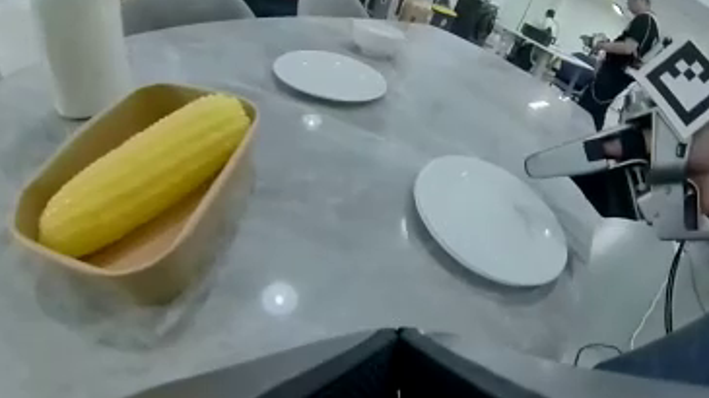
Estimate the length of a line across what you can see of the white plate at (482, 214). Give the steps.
True size ≈ 15.3 cm
Opposite edges: (430, 161), (550, 281)
Apparent size = √((550 − 430)² + (281 − 161)²) = 170 px
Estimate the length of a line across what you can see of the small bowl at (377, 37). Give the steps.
True size ≈ 9.3 cm
Opposite edges: (352, 38), (405, 38)
Apparent size = 405 − 352 = 53 px
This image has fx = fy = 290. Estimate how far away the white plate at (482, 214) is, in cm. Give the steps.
Distance from the camera = focal length × true size ÷ apparent size = 290 × 15.3 ÷ 170 = 26.1 cm
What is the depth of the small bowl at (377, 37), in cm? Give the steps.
Distance from the camera = focal length × true size ÷ apparent size = 290 × 9.3 ÷ 53 = 50.9 cm
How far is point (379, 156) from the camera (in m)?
0.292
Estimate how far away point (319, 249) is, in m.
0.194
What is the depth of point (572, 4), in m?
4.022
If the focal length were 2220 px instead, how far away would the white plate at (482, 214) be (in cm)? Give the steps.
Distance from the camera = focal length × true size ÷ apparent size = 2220 × 15.3 ÷ 170 = 199.8 cm
